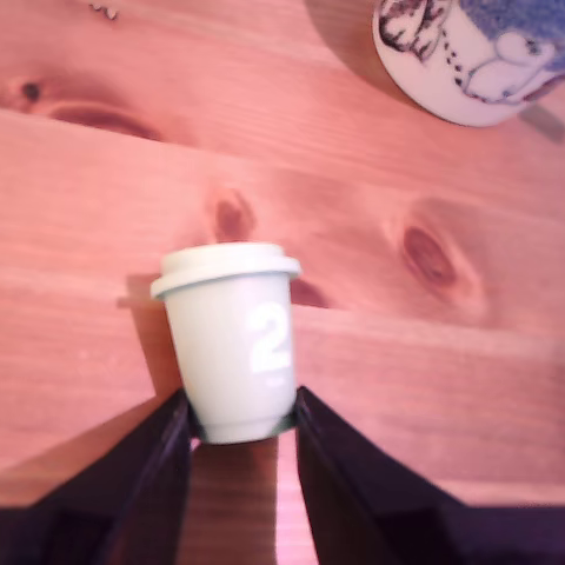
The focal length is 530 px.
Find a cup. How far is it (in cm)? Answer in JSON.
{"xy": [224, 291], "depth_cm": 11.3}
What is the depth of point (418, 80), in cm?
19.0
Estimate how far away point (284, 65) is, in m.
0.187
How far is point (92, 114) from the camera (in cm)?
15.8
